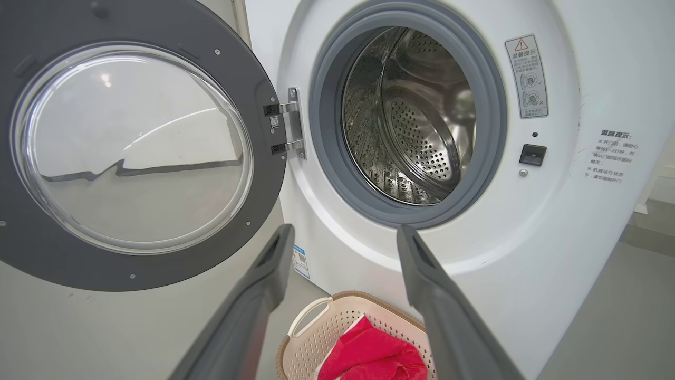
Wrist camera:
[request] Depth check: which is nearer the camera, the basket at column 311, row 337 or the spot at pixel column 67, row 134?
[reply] spot at pixel column 67, row 134
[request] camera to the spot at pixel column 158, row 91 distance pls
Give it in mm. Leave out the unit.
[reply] 369
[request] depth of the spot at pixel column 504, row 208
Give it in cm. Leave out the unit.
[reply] 33.7
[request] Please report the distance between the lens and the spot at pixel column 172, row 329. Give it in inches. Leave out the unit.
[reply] 27.6
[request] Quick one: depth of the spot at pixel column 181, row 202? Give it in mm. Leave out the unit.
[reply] 448
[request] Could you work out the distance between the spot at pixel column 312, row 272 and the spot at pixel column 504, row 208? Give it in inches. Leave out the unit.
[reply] 20.7
